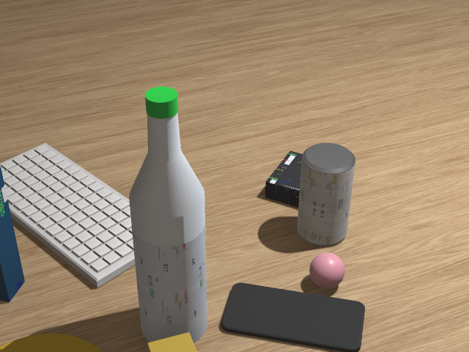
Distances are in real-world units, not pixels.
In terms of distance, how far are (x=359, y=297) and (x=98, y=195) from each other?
384mm

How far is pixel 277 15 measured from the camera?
1.581 m

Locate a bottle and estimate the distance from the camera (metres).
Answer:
(168, 229), 0.739 metres

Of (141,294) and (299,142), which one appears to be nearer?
(141,294)

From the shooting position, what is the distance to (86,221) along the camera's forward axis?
3.256ft

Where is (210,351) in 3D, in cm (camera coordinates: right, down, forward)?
(-2.6, 19.4, 83.6)

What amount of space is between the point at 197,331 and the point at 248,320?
6.3 cm

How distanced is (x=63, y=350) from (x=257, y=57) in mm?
763

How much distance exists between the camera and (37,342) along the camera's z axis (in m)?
0.827

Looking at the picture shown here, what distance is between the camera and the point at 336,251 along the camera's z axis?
3.196 ft

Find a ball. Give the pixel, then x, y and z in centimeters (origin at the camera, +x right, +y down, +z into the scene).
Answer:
[327, 270], at (11.0, 11.1, 89.2)

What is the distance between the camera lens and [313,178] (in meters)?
0.924

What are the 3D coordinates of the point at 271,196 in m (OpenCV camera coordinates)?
(0.052, 0.028, 1.058)

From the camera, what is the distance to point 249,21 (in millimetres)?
1553

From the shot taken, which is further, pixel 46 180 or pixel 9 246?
pixel 46 180

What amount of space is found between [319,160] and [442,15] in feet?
2.645

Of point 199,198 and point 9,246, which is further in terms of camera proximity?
point 9,246

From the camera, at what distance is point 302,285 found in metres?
0.922

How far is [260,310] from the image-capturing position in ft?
2.874
